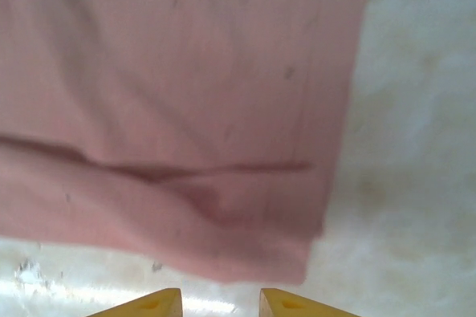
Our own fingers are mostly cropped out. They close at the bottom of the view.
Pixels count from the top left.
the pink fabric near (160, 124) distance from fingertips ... 11.2cm.
